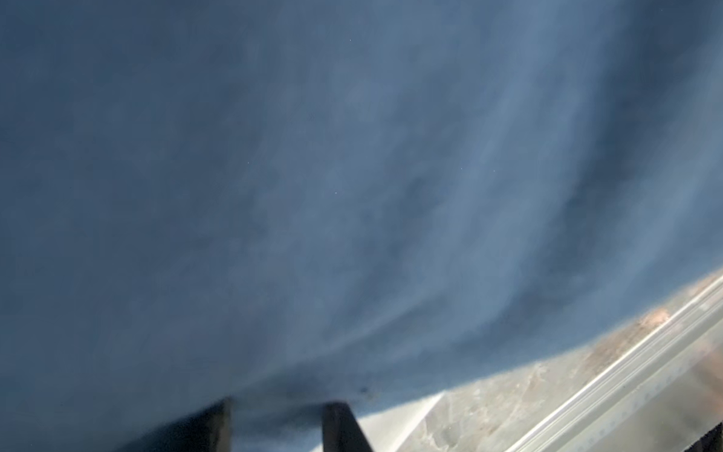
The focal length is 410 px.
(1) Which object has the greater depth, the surface at (x=679, y=329) or the surface at (x=514, y=411)?
(A) the surface at (x=679, y=329)
(B) the surface at (x=514, y=411)
Solution: A
(2) Can you tell me which is farther away, the surface at (x=471, y=451) or the surface at (x=349, y=417)?
(A) the surface at (x=471, y=451)
(B) the surface at (x=349, y=417)
Solution: A
(3) Which has more distance from the camera: the surface at (x=482, y=451) or the surface at (x=414, y=439)?
(A) the surface at (x=414, y=439)
(B) the surface at (x=482, y=451)
Solution: B
(4) what is distance between the surface at (x=414, y=439) and the surface at (x=514, y=411)
(A) 7.7 cm
(B) 3.6 cm
Solution: A
(5) Estimate the camera's range to the surface at (x=278, y=439).
(A) 18.2 cm
(B) 11.5 cm
Solution: B
